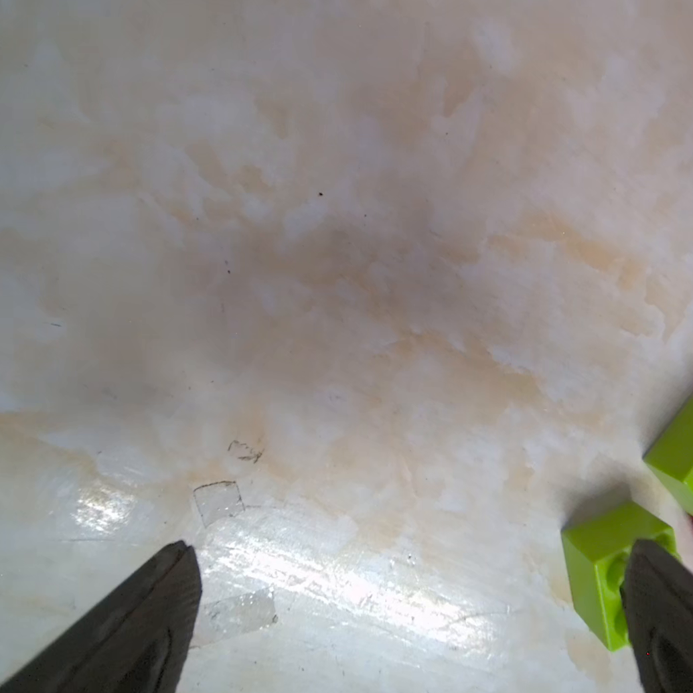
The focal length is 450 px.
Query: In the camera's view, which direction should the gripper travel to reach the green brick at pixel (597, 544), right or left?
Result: right
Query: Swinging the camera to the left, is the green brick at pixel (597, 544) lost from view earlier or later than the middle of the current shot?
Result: earlier
